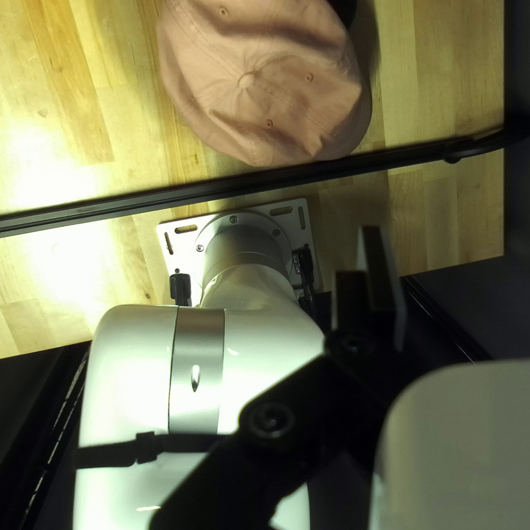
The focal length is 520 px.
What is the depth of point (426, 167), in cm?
66.9
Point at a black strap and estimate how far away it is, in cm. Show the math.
Pixel: (110, 456)
Endpoints: (76, 460), (216, 434)
Apparent span = sqrt((216 - 76)^2 + (460 - 434)^2) = 142 px
Actual span: about 9.6 cm
Depth = focal length * actual span / apparent span = 520 * 9.6 / 142 = 35.2 cm
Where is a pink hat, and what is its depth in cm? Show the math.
Pixel: (261, 76)
Endpoints: (164, 83), (366, 83)
Apparent span = 366 - 164 = 202 px
Actual span: about 19.1 cm
Depth = focal length * actual span / apparent span = 520 * 19.1 / 202 = 49.2 cm
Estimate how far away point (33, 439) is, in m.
1.059
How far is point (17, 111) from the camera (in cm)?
57.2
